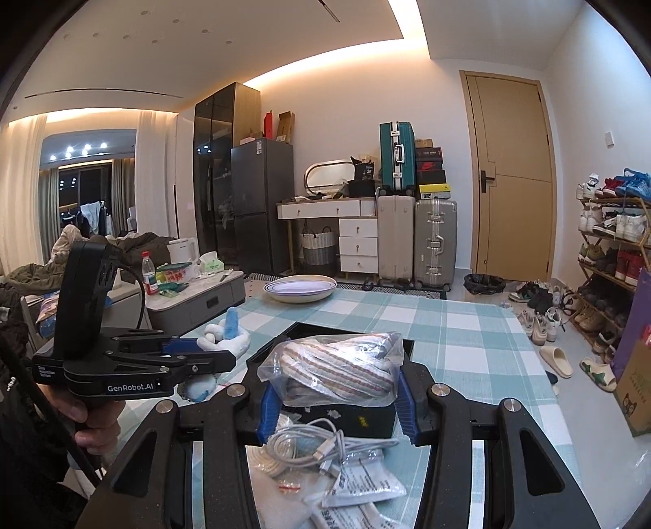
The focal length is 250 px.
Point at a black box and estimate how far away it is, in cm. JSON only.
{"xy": [358, 421], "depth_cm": 22.8}
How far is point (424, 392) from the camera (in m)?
0.077
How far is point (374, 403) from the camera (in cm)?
8.8
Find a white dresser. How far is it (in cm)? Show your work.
Position in the image: (358, 234)
Edge pixels: (358, 218), (358, 272)
Span in the image = 272 - 218 = 54 px
Actual span ~ 47.4 cm
Depth = focal length * actual span / span in the image = 250 * 47.4 / 54 = 219.4 cm
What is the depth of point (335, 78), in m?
2.095
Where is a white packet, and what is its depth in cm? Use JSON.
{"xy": [365, 480], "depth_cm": 17.1}
